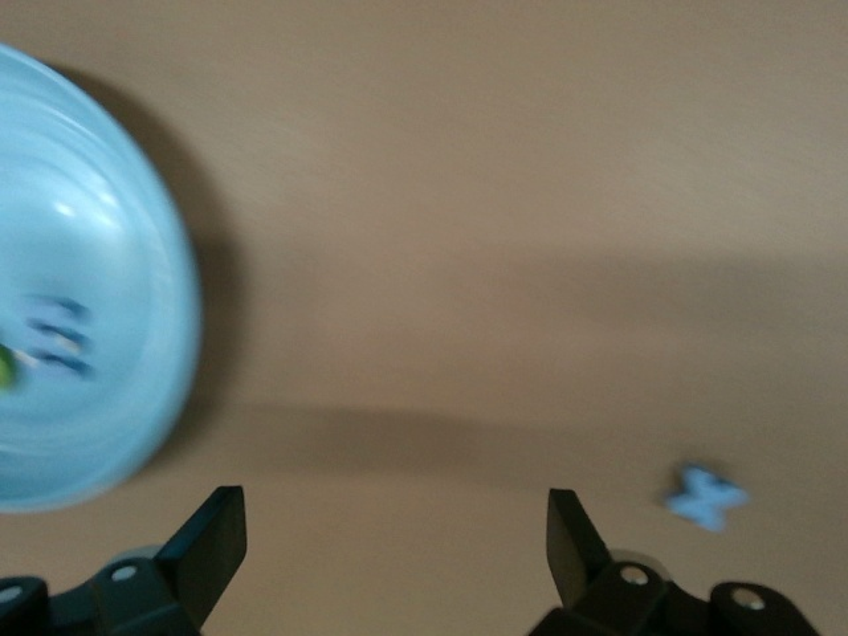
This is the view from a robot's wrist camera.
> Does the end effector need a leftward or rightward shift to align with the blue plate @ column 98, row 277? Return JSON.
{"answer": "left"}
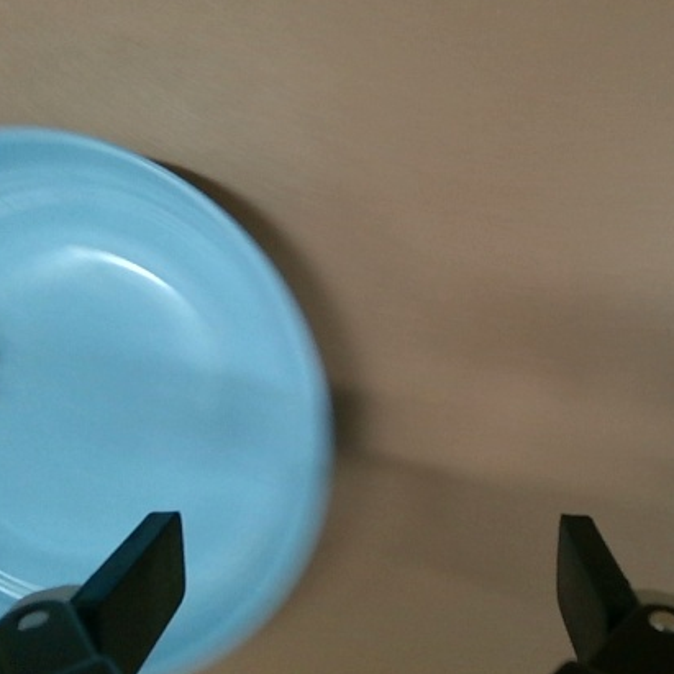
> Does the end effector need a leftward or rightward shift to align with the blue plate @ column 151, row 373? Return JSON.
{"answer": "left"}
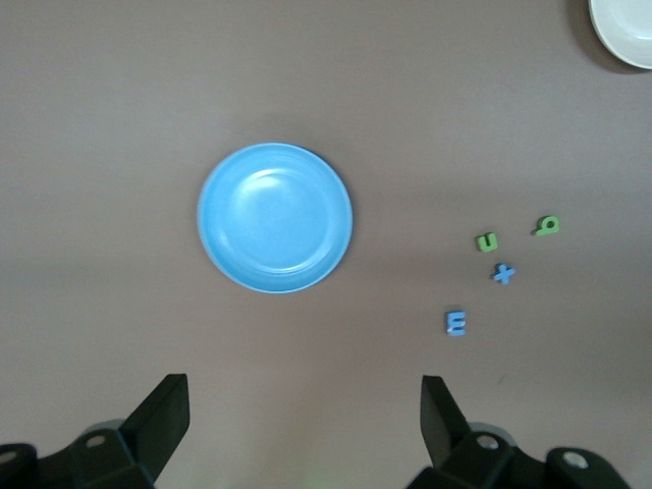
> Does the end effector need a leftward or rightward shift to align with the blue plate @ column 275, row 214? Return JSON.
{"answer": "left"}
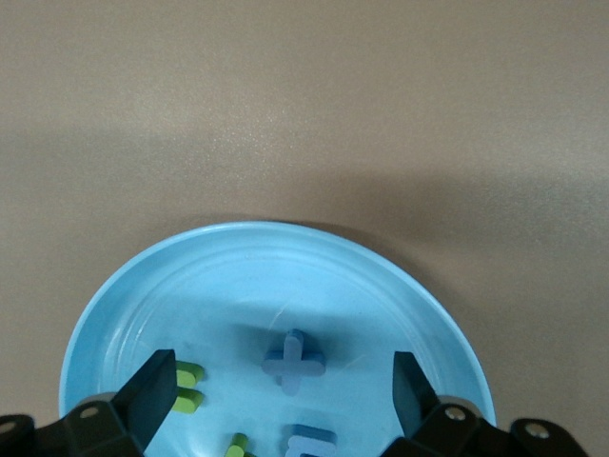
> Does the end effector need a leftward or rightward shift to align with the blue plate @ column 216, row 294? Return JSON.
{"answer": "left"}
